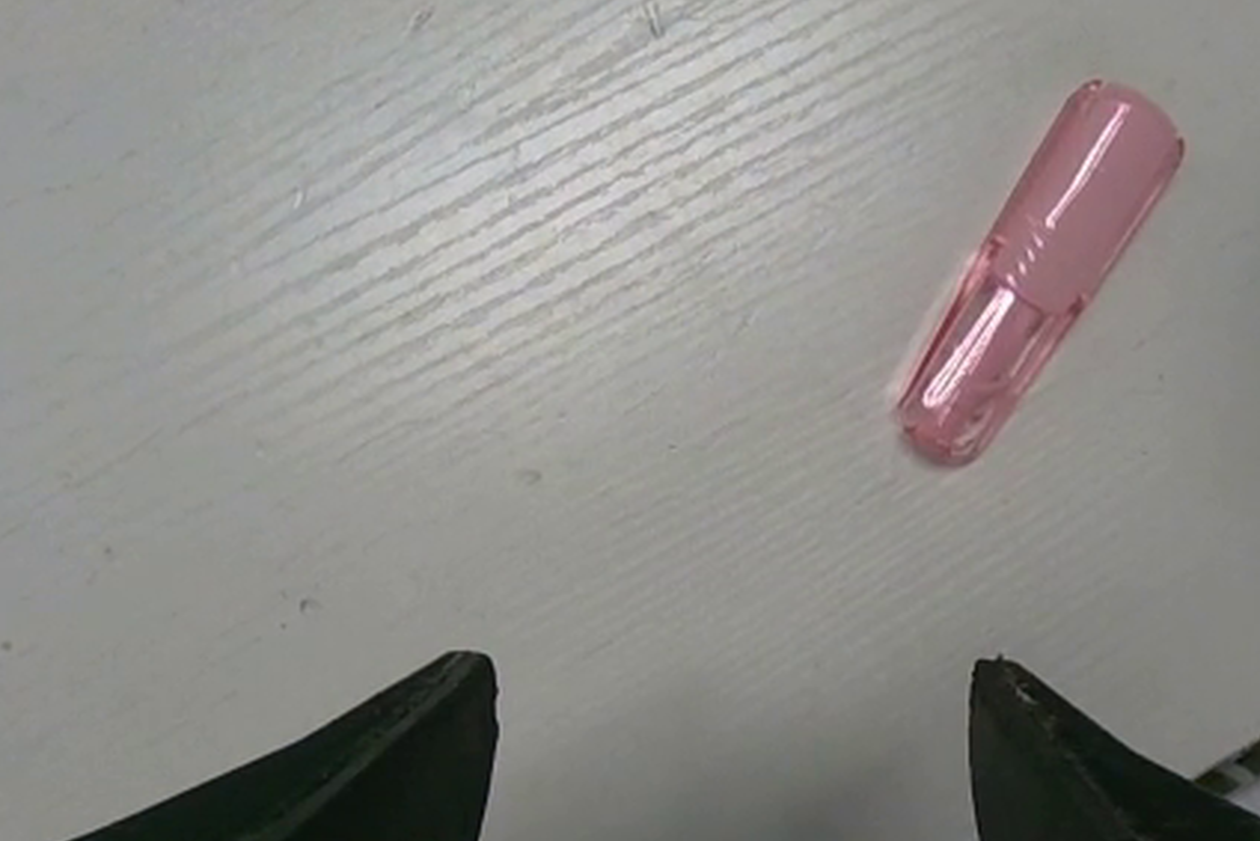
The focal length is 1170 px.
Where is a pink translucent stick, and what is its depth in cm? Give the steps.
Position in the image: (1109, 153)
Opposite edges: (922, 450), (1145, 99)
Apparent size = √((1145 − 922)² + (450 − 99)²) = 416 px
Real size ≈ 8.6 cm
Depth = focal length × real size / apparent size = 1170 × 8.6 / 416 = 24.2 cm
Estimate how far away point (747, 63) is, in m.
0.245
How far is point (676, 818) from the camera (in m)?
0.256
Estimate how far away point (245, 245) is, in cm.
24.0
